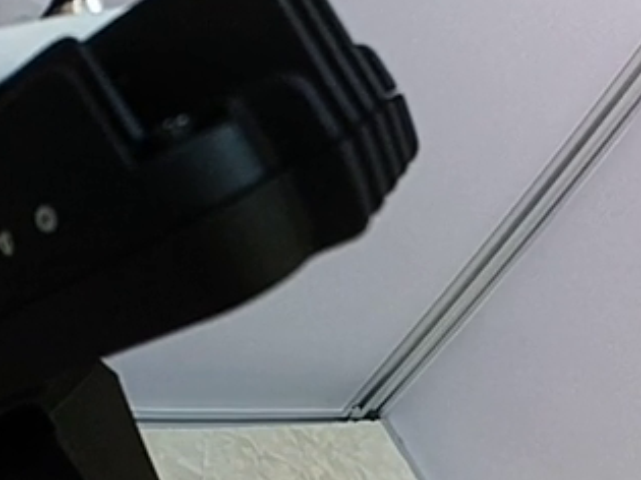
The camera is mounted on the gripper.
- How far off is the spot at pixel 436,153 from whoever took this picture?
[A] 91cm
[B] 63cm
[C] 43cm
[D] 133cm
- [B] 63cm
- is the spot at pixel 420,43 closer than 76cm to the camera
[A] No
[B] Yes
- [B] Yes
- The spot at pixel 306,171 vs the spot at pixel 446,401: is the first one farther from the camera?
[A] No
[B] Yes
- [A] No
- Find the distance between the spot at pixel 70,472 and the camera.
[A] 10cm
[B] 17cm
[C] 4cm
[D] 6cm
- [A] 10cm
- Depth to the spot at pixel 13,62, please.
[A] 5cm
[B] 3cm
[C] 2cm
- [A] 5cm
